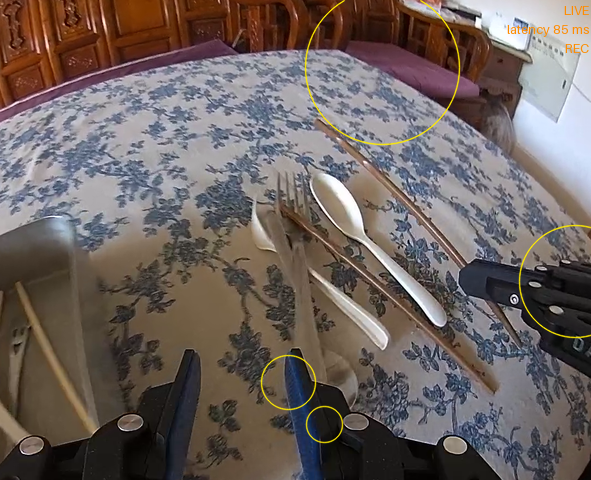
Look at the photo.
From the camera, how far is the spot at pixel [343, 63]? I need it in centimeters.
The camera is 62.1 centimetres from the spot at pixel [343, 63].
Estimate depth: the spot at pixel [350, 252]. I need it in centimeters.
25.3 centimetres, roughly.
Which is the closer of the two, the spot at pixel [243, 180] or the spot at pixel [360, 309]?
That would be the spot at pixel [360, 309].
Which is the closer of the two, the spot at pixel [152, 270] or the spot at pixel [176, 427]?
The spot at pixel [176, 427], I think.
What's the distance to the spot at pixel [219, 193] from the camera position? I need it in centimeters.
About 28.8 centimetres from the camera.
